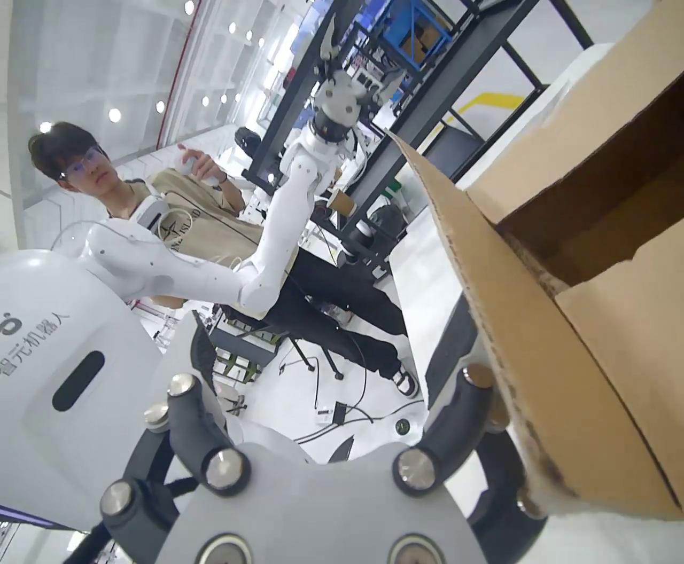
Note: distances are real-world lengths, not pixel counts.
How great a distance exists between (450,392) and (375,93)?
1.460ft

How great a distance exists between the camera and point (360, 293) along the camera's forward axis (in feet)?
3.752

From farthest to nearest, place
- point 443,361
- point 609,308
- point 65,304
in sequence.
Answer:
point 65,304
point 609,308
point 443,361

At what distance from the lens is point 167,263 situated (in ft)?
1.508

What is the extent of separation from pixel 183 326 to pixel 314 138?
446 millimetres

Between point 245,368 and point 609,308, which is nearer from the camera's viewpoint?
point 609,308

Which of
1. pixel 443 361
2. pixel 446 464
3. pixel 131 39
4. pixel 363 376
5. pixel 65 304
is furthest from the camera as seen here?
pixel 131 39

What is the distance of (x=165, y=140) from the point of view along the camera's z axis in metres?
4.216

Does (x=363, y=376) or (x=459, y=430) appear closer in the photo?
(x=459, y=430)

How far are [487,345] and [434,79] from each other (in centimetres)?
97.2

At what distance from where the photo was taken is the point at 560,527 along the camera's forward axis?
205 millimetres

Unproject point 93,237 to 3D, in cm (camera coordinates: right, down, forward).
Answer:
(-37.7, -6.8, 38.4)

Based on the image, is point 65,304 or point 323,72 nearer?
point 65,304

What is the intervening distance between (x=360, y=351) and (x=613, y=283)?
3.468ft

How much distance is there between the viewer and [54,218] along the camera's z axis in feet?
9.934

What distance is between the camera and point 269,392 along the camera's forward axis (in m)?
2.567

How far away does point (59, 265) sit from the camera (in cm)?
30.5

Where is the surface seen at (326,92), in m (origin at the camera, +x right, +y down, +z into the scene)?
(-0.015, -0.301, 0.398)

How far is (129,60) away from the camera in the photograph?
3004 millimetres

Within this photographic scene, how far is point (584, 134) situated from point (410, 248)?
47.1 cm

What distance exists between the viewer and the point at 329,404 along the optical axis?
171.5cm

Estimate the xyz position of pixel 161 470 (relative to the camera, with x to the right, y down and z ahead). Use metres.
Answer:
(-0.047, 0.051, 0.067)

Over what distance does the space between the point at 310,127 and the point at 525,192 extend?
37.5 cm
